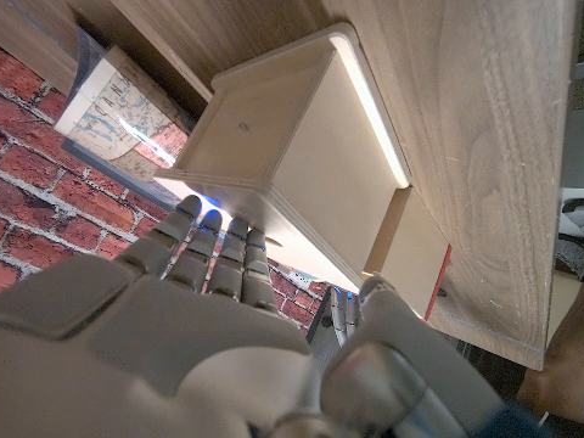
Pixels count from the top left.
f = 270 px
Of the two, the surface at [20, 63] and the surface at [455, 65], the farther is the surface at [20, 63].
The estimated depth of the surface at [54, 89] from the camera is 0.523 meters.
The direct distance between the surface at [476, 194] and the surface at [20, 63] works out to 0.772 meters.
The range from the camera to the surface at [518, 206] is 0.229 meters.
